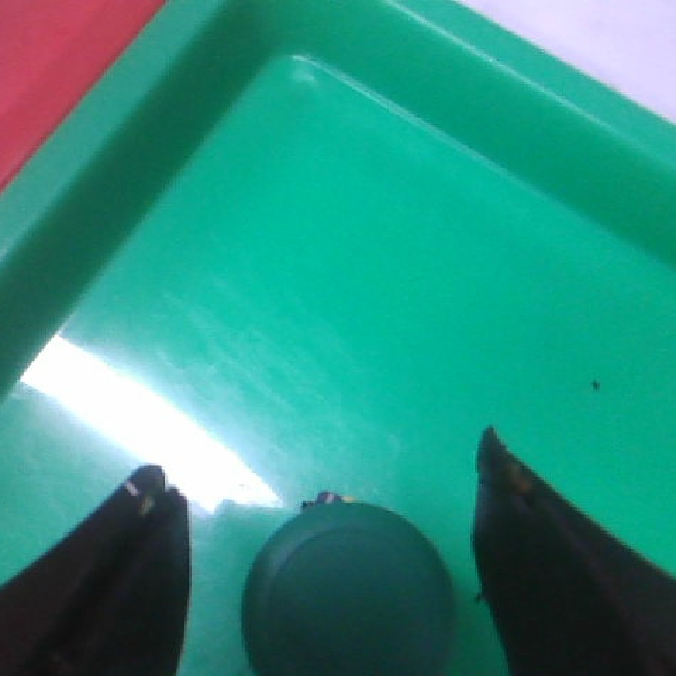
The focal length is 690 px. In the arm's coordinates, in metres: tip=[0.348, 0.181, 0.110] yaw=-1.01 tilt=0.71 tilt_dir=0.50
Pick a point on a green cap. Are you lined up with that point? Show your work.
Green cap: pixel (347, 593)
Going straight down, the gripper lands at: (328, 517)
Offset right in the picture ≈ 0.003 m
Offset up in the picture ≈ -0.012 m
Picture right, in the arm's axes = (cos(yaw), sin(yaw)) = (cos(-1.01), sin(-1.01)) = (0.532, -0.847)
Picture up, in the arm's axes = (-sin(yaw), cos(yaw)) = (0.847, 0.532)
Move = offset right × picture right + offset up × picture up = 0.003 × (0.532, -0.847) + (-0.012) × (0.847, 0.532) = (-0.009, -0.009) m
Goal = tip + move = (0.348, 0.181) + (-0.009, -0.009) = (0.339, 0.172) m
Distance to move = √((-0.009)² + (-0.009)²) = 0.013 m
Lined up (within 0.02 m)? 0.013 < 0.02, so yes
